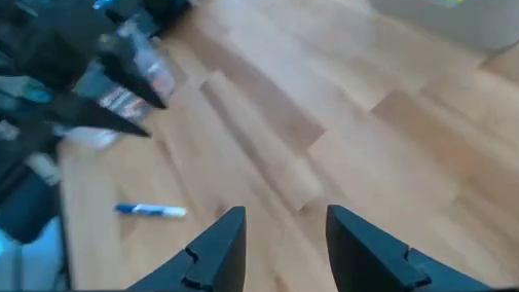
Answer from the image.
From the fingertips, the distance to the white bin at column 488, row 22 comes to 10.8 in.
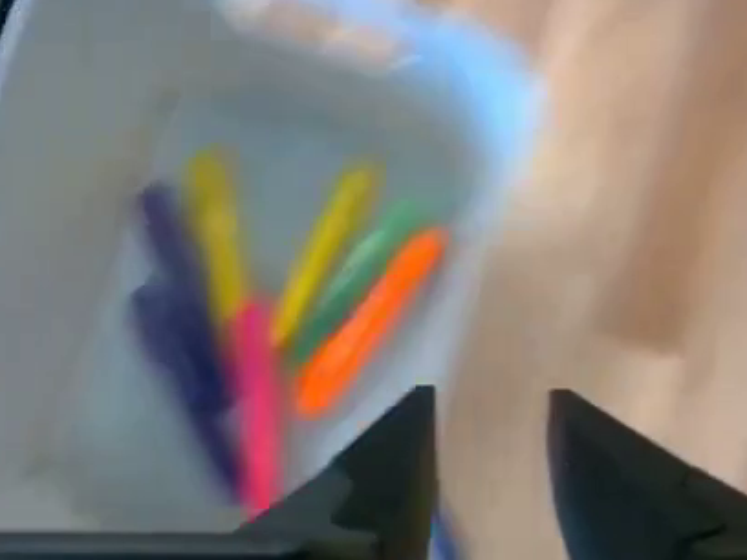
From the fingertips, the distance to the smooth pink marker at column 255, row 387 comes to 5.4 in.
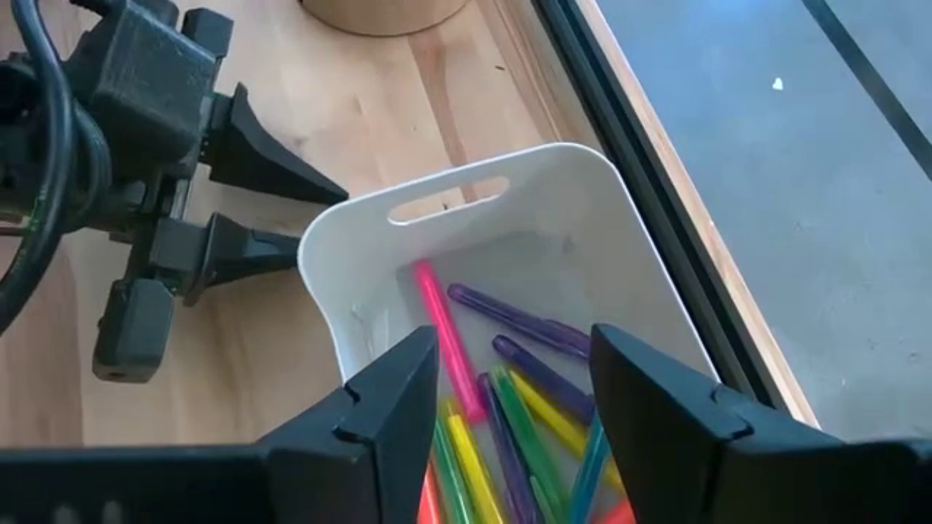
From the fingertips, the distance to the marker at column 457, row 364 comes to 5.5 in.
